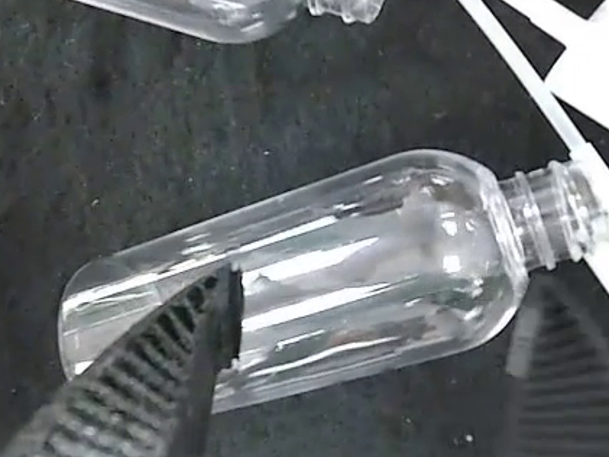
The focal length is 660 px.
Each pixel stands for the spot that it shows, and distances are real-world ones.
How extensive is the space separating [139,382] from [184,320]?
0.049 ft

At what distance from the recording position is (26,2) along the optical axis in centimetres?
16.3

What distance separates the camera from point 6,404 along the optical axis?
190 millimetres

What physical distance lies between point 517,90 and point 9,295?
0.464 ft

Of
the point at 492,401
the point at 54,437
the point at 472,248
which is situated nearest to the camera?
the point at 54,437

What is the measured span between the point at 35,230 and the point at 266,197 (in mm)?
65

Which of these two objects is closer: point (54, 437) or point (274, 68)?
point (54, 437)

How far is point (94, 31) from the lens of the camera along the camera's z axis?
0.159 metres

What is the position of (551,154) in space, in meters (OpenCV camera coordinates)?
(0.053, -0.016, 0.140)

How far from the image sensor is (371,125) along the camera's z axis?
147 millimetres

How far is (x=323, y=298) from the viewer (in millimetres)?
128

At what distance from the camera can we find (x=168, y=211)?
0.163 meters

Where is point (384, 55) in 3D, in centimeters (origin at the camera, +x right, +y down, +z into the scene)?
(1.8, -3.8, 14.4)

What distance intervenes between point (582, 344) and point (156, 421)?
67mm

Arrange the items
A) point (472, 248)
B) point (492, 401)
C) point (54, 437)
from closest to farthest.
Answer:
point (54, 437) → point (472, 248) → point (492, 401)

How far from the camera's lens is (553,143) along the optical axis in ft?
0.459

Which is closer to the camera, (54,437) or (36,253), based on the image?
(54,437)

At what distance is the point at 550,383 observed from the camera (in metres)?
0.099

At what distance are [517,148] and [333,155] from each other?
0.132ft

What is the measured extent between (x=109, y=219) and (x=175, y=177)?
0.073 ft

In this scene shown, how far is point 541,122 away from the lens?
140 mm

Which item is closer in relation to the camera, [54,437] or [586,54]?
[54,437]

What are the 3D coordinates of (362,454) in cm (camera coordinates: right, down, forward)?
(1.4, 5.6, 16.4)
